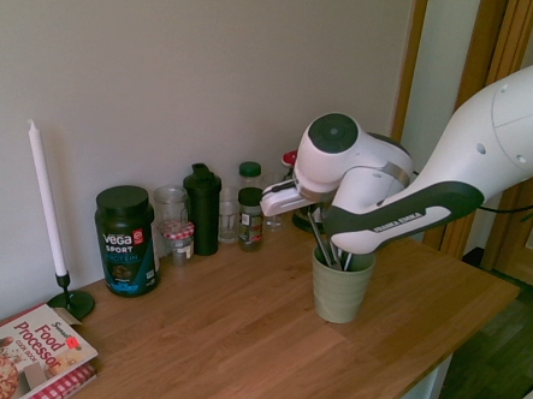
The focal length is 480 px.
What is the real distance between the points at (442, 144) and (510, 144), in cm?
8.2
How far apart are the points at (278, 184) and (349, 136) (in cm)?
20.1
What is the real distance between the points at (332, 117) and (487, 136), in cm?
24.2
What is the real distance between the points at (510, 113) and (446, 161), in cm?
8.4
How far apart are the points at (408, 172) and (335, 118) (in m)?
0.14
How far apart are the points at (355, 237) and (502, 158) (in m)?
0.23
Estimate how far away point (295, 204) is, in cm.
89.7
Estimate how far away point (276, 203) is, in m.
0.86
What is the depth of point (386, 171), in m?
0.70
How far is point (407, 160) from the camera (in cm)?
71.0
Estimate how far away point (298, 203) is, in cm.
89.6
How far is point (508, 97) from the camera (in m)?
0.47
